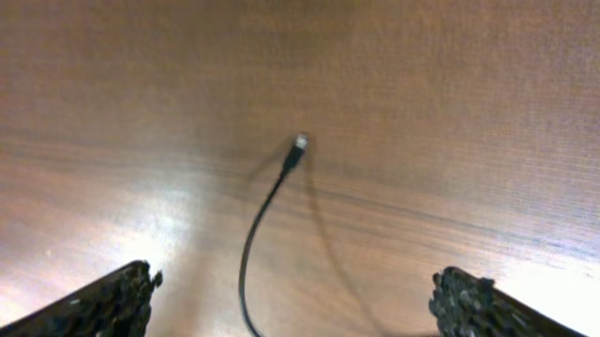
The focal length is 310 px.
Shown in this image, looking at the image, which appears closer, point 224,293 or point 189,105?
point 189,105

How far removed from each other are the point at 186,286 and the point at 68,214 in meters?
0.175

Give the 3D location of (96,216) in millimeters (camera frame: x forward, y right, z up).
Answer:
(340, -226, -55)

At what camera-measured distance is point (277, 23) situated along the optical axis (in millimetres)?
212

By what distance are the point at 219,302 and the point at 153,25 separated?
0.262 metres

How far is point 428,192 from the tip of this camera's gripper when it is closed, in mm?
142

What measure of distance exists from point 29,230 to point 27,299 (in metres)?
0.132

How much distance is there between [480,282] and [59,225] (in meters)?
0.450

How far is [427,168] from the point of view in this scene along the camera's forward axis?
200 mm

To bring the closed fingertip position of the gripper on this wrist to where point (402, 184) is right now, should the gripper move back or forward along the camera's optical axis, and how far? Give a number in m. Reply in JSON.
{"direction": "forward", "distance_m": 0.114}

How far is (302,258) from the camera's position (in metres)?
0.254

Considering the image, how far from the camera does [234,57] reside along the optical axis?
23.0 cm

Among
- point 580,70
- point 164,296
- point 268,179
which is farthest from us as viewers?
point 164,296

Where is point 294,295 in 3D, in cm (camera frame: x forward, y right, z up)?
(26.6, -0.2, -11.2)

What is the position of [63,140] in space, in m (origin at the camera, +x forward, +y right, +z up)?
(0.327, -0.254, 0.029)

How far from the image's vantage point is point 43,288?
1.393ft

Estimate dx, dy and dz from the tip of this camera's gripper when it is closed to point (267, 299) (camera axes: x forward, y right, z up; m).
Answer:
(0.184, -0.027, -0.086)

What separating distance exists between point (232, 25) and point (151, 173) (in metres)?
0.159

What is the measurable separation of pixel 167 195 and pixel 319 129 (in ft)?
0.544

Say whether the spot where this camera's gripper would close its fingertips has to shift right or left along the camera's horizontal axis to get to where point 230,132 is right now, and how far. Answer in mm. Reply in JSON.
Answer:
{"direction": "left", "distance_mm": 55}

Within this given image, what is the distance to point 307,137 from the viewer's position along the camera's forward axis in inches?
8.87

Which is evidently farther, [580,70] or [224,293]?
[224,293]

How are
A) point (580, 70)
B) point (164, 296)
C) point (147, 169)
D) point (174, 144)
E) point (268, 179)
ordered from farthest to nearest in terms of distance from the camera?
point (164, 296), point (147, 169), point (174, 144), point (268, 179), point (580, 70)

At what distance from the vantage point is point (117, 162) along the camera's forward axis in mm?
305

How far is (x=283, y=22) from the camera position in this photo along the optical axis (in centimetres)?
21.0

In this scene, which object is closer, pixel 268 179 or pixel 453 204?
pixel 453 204

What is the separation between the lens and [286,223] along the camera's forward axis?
251mm
